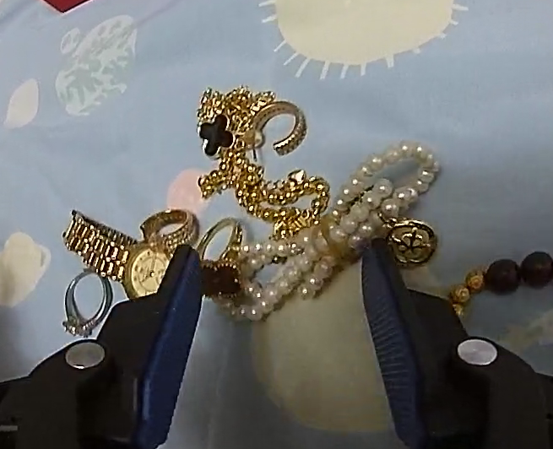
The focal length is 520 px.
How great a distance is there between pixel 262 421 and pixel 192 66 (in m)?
0.121

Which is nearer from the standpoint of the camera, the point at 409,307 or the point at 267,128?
the point at 409,307

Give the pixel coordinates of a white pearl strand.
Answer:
(332, 239)

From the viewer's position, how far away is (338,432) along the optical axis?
4.77 inches

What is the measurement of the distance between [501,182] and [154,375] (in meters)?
0.089

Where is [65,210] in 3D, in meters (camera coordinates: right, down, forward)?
(-0.082, -0.003, 0.191)

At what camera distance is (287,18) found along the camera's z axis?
162 mm

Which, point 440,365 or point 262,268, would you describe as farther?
point 262,268

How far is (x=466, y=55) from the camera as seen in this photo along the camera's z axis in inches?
5.12

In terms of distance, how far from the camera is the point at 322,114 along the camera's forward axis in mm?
147

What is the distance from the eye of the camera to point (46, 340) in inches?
6.96

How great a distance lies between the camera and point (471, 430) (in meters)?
0.067

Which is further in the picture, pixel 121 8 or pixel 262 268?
pixel 121 8

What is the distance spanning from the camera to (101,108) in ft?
0.644

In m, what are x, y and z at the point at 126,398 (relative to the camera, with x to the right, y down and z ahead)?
(-0.022, 0.027, 0.074)

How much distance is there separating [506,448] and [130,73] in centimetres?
18.3

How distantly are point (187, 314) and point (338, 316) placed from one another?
42 millimetres

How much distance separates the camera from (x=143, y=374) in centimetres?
7.8
